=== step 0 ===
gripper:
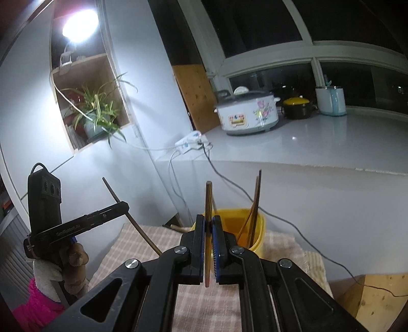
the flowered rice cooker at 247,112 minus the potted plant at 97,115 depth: 129 mm.
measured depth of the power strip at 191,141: 606 mm.
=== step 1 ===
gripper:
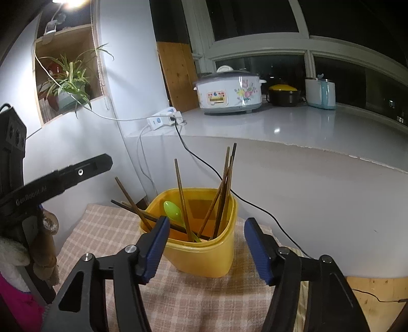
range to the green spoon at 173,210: 254 mm.
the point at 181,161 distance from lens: 460 mm.
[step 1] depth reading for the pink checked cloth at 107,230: 404 mm.
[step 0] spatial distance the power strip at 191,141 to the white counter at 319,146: 452 mm.
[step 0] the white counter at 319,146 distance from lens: 340 mm.
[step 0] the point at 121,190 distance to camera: 581 mm.
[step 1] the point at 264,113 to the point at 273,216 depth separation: 138 mm.
